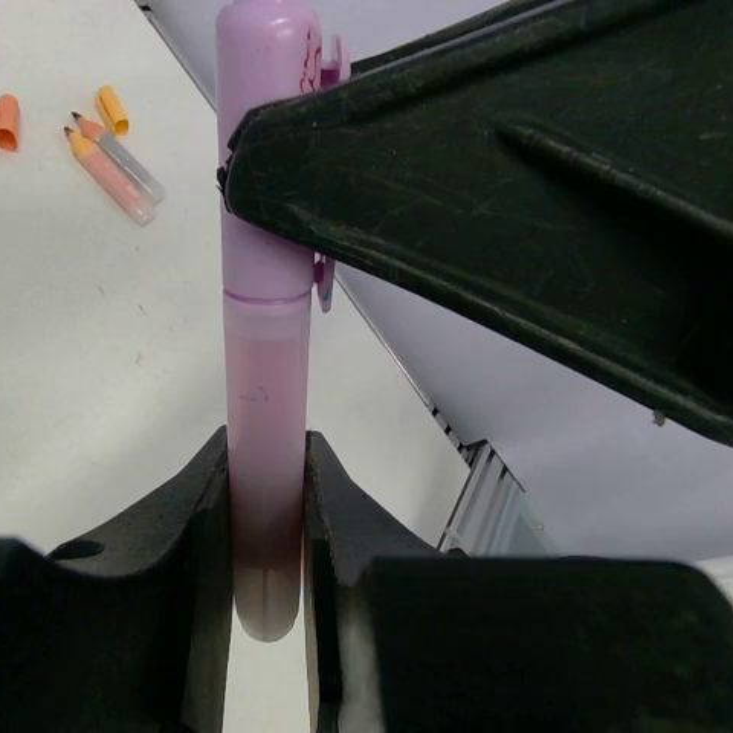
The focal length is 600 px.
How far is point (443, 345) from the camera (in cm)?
75.5
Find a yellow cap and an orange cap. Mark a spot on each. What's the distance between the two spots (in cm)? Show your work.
Yellow cap: pixel (113, 109), depth: about 54.4 cm
Orange cap: pixel (5, 122), depth: about 45.6 cm
Offset across the image: about 7.5 cm
Depth offset = 54.4 - 45.6 = 8.8 cm
Straight-line distance = sqrt(offset across the image^2 + depth offset^2) = sqrt(7.5^2 + 8.8^2) = 11.6 cm
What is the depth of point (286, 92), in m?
0.079
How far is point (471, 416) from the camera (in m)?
0.785
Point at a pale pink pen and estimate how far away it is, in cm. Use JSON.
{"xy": [263, 367], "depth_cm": 10.2}
